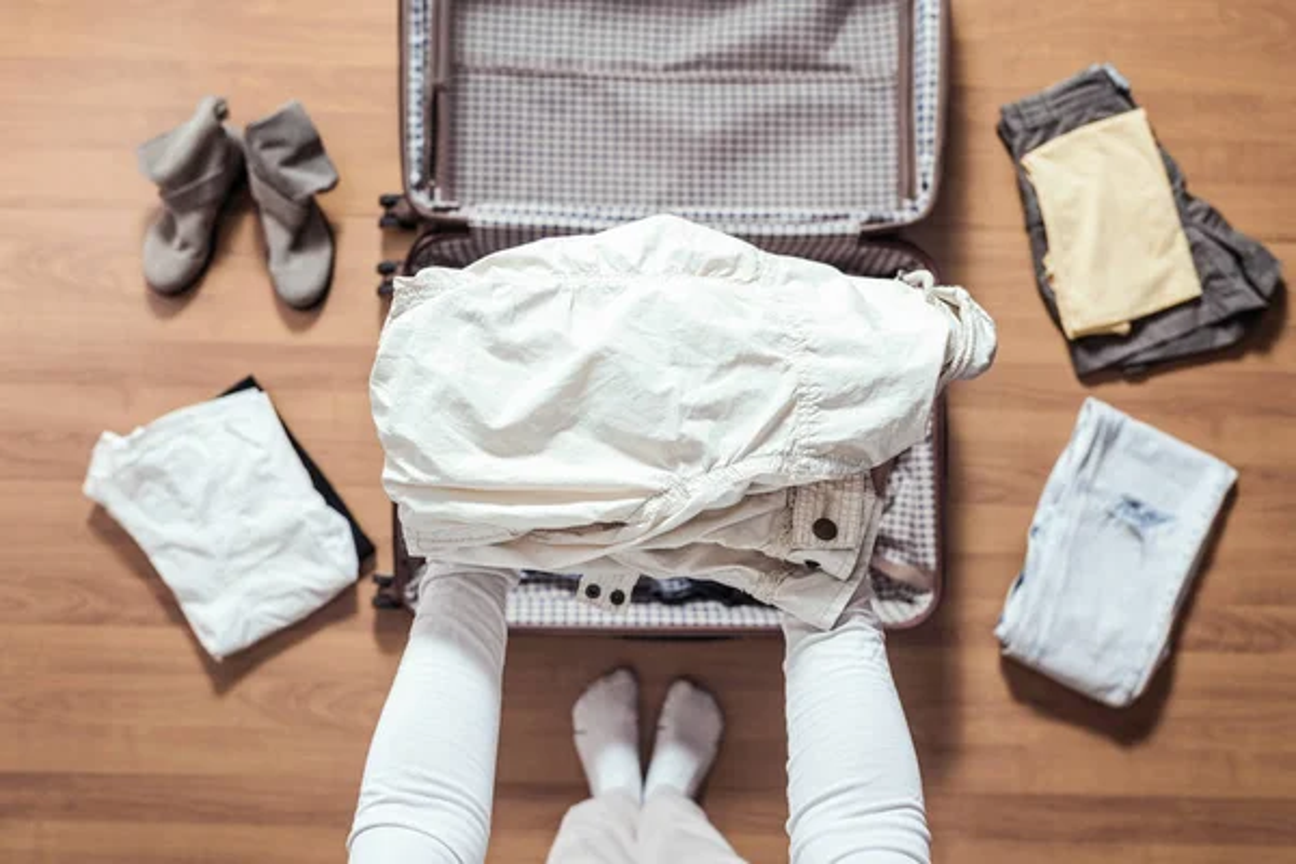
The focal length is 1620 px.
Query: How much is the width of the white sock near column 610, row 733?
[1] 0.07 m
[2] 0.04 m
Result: [1] 0.07 m
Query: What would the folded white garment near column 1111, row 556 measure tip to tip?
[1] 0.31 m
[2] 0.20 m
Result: [1] 0.31 m
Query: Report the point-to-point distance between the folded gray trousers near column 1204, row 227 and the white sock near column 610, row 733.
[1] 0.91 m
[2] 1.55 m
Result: [1] 0.91 m
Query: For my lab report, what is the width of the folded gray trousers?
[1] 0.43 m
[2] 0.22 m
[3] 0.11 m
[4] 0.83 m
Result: [2] 0.22 m
